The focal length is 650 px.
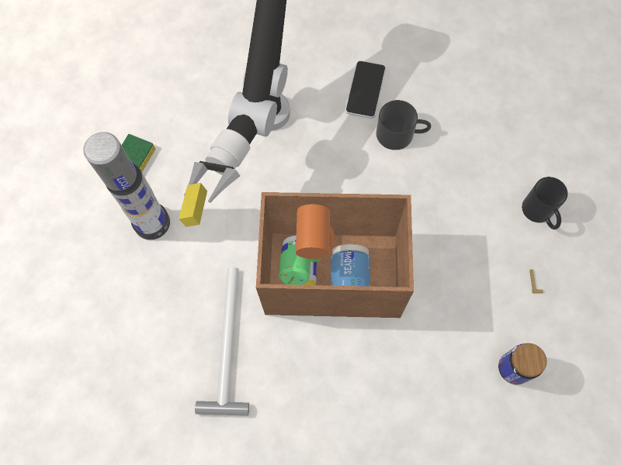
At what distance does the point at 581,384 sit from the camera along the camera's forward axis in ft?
4.506

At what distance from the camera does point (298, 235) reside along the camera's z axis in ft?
4.135

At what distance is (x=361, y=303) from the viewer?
1.319 m

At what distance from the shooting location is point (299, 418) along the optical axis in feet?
4.450

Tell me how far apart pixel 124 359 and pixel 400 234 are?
0.657 meters

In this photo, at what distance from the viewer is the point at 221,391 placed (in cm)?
135.3

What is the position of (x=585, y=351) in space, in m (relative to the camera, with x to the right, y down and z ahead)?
(0.595, 0.258, 1.398)

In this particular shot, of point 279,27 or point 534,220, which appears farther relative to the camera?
point 534,220

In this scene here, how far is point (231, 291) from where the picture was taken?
4.691 ft

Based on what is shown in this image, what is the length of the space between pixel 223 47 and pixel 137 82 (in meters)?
0.239

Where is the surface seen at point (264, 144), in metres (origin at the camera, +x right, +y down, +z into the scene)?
(-0.113, -0.216, 1.587)

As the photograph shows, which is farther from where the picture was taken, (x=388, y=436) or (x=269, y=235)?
(x=269, y=235)

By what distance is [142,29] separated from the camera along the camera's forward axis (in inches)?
67.47

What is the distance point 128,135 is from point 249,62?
0.428 metres

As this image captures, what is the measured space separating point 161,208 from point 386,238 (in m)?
0.517

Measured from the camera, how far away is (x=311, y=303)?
1.329m

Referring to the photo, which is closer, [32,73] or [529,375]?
[529,375]
